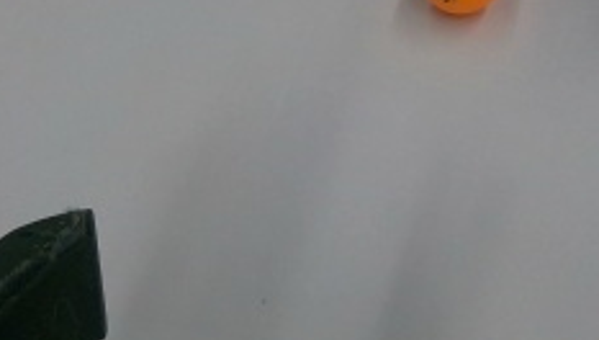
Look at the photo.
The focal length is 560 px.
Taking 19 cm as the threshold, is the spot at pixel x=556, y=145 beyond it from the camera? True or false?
True
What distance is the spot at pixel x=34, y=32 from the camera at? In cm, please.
I'd say 34.1 cm.
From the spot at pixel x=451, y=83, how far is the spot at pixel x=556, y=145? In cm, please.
5.6 cm or so.
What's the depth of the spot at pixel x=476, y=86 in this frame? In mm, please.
The depth is 257 mm.
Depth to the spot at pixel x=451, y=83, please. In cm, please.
26.1 cm.
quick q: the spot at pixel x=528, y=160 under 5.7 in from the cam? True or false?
False
